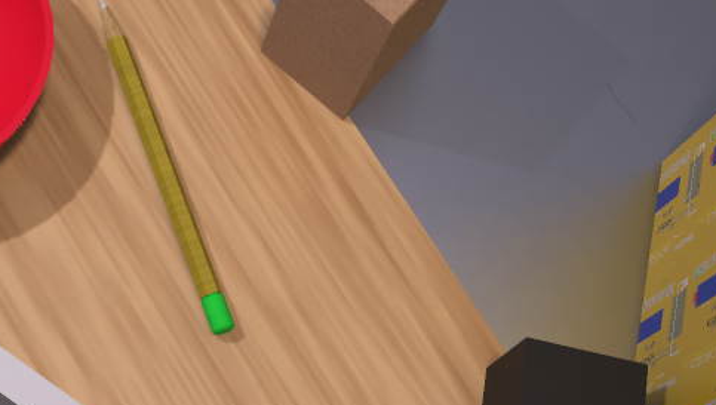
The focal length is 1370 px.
| distance the pencil near x=166, y=177 to the spot at pixel x=581, y=384 | 7in |
| the spot at pixel x=682, y=229 ↔ the spot at pixel x=332, y=110 distance | 6in |
| the spot at pixel x=91, y=393 depth value | 20in |
| the pencil near x=166, y=177 range from camera | 21in |
| depth at the spot at pixel x=332, y=110 | 22in |
| range the spot at pixel x=91, y=393 to the spot at pixel x=515, y=156 | 8in |
